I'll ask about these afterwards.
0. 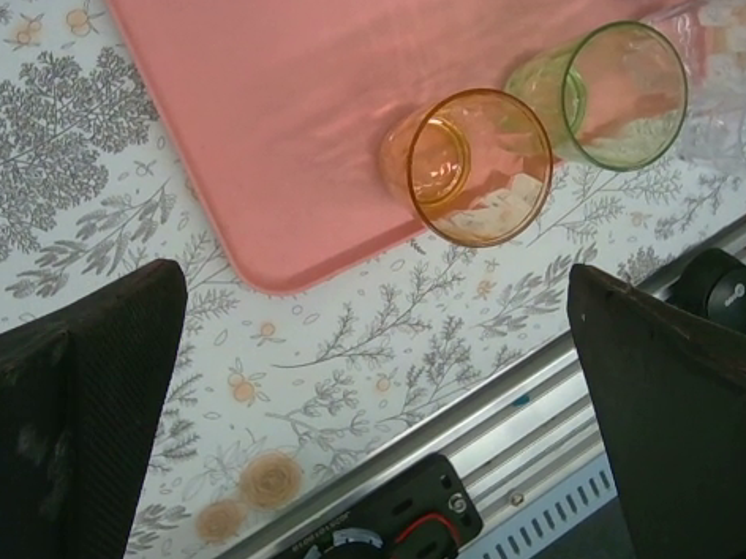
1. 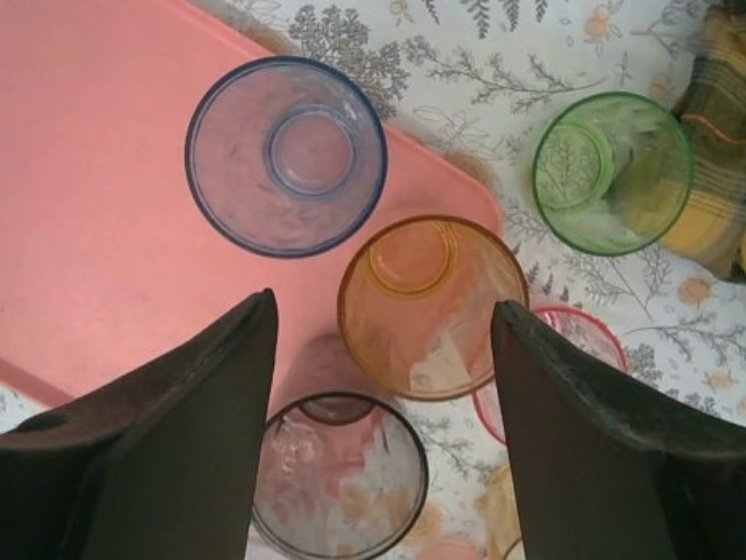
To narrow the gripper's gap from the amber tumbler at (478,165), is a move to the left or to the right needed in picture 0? Right
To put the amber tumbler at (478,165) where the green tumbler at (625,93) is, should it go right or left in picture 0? Right
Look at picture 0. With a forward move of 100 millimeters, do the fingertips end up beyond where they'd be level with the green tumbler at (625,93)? No
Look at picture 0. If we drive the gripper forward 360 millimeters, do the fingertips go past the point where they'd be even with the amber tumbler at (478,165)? Yes
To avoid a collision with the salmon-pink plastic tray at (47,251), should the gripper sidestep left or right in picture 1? Right
